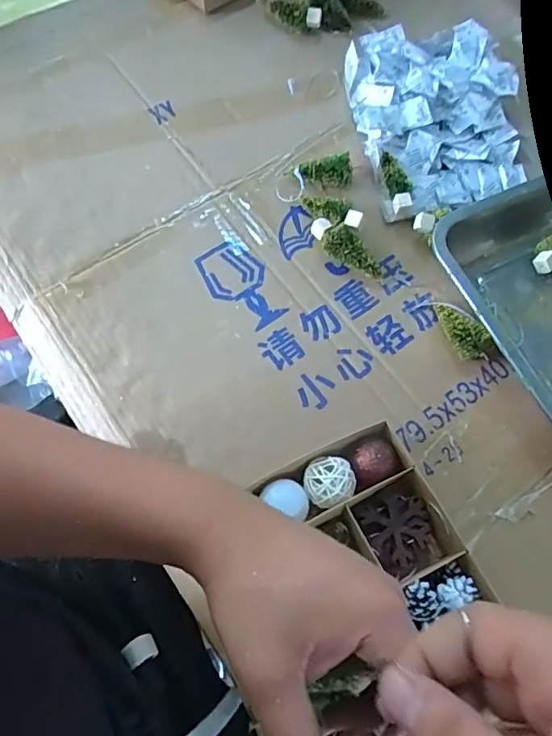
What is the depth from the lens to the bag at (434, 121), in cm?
55.3
